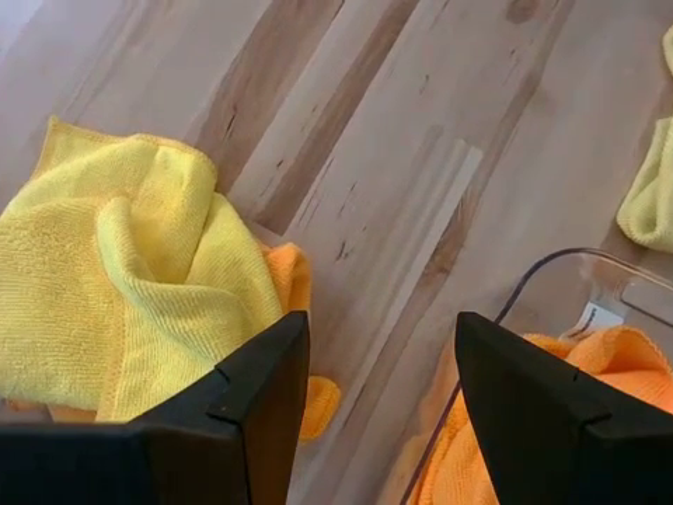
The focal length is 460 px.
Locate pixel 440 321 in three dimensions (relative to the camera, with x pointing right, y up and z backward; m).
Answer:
(0.066, -0.044, -0.283)

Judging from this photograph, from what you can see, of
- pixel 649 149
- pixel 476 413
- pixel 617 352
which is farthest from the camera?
pixel 649 149

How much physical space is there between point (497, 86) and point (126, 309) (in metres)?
0.267

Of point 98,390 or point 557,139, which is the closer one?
point 98,390

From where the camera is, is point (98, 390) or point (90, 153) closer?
point (98, 390)

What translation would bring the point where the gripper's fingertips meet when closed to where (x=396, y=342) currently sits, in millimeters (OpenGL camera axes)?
(25, -36, -173)

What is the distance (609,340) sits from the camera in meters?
0.210

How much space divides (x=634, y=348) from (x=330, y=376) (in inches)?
6.42

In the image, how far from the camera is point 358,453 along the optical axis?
0.895 feet

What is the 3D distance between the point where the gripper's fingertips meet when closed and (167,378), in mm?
144

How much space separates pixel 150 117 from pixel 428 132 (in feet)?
0.601

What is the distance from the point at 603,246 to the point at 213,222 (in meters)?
0.245

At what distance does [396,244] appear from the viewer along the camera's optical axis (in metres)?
0.290

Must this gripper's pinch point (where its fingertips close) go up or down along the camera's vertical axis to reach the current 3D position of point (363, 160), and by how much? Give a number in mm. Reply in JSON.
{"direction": "up", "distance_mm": 80}

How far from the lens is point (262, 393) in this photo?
0.217ft

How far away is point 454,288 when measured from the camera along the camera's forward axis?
286mm

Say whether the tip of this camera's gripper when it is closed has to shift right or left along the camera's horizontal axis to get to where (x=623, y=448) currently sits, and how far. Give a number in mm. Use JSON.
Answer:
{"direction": "right", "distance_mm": 21}

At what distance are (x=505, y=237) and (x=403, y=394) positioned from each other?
0.391 ft

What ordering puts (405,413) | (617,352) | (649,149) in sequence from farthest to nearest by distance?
(649,149) > (405,413) > (617,352)

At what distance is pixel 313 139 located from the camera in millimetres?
300

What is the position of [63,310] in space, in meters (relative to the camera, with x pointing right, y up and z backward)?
(-0.137, -0.029, -0.229)

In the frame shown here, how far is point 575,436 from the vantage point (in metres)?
0.061

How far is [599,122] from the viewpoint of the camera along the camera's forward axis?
0.301 m

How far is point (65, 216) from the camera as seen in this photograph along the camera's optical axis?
251mm

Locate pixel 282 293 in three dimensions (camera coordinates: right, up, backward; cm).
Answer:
(-2.9, -2.3, -25.0)

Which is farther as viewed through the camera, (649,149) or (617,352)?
(649,149)

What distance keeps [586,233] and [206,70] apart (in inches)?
10.75
